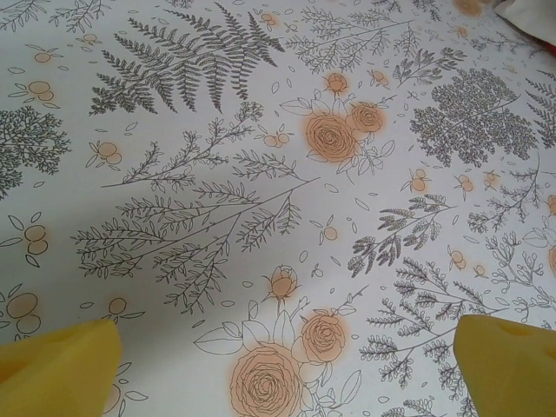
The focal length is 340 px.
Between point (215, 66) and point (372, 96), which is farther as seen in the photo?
point (372, 96)

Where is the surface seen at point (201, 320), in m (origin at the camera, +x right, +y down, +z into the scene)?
(-0.043, 0.060, 0.183)

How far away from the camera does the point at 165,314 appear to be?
0.587ft

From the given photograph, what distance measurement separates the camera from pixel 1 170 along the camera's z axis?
18.4cm

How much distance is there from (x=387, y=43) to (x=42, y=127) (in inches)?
11.54

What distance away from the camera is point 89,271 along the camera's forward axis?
0.18 m

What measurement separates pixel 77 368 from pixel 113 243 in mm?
119

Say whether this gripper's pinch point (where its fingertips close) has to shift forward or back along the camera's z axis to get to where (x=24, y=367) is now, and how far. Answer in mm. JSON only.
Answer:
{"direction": "back", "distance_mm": 26}

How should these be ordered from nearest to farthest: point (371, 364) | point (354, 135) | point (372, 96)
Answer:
point (371, 364) → point (354, 135) → point (372, 96)

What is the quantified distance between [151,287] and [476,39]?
405 mm

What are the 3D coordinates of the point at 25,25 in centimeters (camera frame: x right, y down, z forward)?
(-17.0, -12.2, 22.3)

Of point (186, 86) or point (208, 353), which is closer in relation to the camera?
point (208, 353)

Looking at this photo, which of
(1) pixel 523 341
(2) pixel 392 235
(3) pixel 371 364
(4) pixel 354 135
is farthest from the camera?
(4) pixel 354 135

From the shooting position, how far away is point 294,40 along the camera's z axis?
286mm

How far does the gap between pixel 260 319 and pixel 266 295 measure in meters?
0.01

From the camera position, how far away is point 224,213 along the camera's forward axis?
0.688ft

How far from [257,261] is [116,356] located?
4.49 inches

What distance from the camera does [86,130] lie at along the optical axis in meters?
0.21

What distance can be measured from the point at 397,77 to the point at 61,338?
311 mm

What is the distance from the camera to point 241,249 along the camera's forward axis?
0.667ft

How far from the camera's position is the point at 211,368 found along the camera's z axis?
175 millimetres

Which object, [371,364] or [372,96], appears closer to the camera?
[371,364]

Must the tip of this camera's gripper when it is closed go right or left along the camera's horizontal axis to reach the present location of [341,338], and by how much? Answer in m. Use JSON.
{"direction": "right", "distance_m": 0.034}

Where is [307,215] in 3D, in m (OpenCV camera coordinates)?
(0.017, 0.005, 0.224)

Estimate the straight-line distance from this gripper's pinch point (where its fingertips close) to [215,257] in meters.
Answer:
0.11

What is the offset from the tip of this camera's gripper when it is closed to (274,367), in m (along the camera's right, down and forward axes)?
(-0.006, 0.052, 0.090)

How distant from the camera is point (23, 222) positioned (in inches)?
6.99
